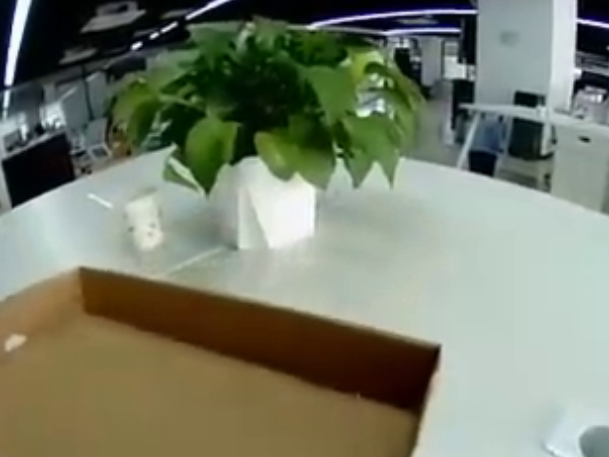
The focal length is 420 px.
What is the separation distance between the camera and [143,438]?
6.38 inches

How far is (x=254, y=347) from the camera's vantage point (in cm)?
22.0

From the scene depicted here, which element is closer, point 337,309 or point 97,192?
point 337,309

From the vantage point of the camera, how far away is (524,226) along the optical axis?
572 millimetres

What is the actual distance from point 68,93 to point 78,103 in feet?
0.754

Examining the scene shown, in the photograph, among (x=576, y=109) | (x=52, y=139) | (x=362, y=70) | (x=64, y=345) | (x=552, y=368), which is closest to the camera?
(x=64, y=345)

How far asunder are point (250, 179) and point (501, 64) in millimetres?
5002

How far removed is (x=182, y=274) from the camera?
0.500m

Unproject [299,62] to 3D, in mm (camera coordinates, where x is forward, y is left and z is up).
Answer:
(431, 9, 184)

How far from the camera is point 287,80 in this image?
42.6cm

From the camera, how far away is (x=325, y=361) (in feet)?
0.658

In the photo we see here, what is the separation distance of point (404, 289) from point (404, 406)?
0.243m

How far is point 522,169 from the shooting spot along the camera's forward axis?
374.7 cm

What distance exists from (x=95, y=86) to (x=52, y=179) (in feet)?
12.710

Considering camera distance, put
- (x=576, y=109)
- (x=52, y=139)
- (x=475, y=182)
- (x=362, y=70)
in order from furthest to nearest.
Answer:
(x=576, y=109) → (x=52, y=139) → (x=475, y=182) → (x=362, y=70)

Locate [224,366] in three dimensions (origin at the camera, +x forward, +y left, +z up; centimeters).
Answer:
(21.8, 4.5, -7.5)

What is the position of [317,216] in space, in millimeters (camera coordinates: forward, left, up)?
(642, -19, 18)

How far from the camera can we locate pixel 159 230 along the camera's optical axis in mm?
604

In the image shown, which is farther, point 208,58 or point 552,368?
point 208,58

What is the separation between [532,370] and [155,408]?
0.927ft

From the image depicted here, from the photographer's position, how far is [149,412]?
18.0cm

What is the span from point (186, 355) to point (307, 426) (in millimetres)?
93

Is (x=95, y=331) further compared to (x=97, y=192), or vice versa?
(x=97, y=192)
